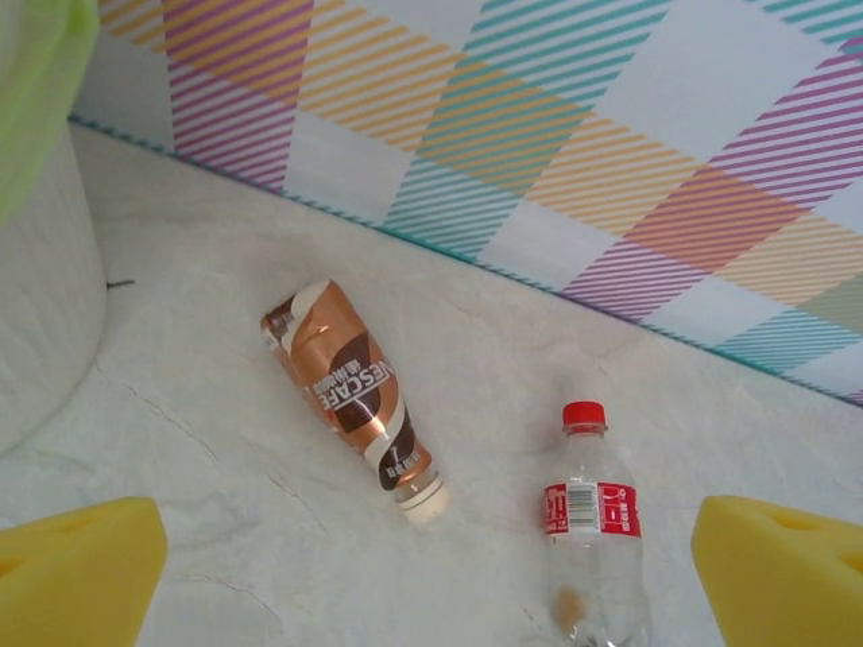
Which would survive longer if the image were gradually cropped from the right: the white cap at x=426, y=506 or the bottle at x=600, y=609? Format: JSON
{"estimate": "the white cap"}
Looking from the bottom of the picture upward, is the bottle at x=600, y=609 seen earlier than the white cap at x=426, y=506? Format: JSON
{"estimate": "yes"}
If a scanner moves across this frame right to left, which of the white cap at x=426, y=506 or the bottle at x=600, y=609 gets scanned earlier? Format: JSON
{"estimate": "the bottle"}
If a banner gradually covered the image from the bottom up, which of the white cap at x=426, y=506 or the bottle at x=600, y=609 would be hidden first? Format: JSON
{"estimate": "the bottle"}
